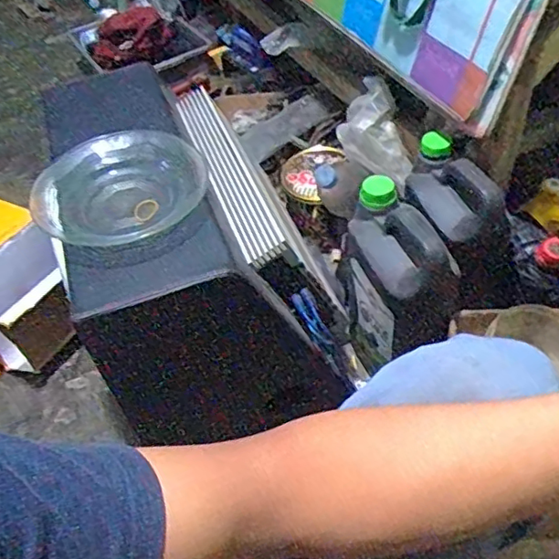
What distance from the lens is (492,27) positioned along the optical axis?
752 mm

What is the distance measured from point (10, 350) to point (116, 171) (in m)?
0.461

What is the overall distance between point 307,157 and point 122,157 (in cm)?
45.4

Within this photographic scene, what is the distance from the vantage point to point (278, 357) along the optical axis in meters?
0.770

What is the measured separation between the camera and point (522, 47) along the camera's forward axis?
734 mm

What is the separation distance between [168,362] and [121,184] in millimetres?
249

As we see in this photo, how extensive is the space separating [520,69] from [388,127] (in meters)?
0.294

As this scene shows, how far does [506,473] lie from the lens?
1.108 ft

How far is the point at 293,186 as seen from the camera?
1.112m

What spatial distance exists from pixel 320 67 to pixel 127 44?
687 millimetres

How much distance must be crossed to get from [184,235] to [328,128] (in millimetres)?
700

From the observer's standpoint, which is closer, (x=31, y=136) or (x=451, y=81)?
(x=451, y=81)

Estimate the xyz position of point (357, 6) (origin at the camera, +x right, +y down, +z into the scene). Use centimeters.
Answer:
(13.3, -46.4, 100.2)

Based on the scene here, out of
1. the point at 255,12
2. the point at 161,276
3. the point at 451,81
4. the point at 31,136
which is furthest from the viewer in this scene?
the point at 255,12

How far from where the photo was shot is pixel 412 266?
0.820m

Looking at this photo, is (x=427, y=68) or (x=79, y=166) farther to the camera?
(x=427, y=68)

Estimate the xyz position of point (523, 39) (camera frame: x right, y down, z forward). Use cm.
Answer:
(30.3, -29.7, 73.0)

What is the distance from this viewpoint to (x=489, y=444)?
34.6 cm

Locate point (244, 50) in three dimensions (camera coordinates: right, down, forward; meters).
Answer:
(-0.103, -0.670, 1.724)

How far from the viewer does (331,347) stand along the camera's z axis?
828 millimetres

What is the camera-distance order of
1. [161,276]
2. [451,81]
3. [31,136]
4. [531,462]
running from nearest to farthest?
[531,462], [161,276], [451,81], [31,136]

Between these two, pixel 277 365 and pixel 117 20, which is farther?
pixel 117 20

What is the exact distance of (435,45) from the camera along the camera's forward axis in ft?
2.832
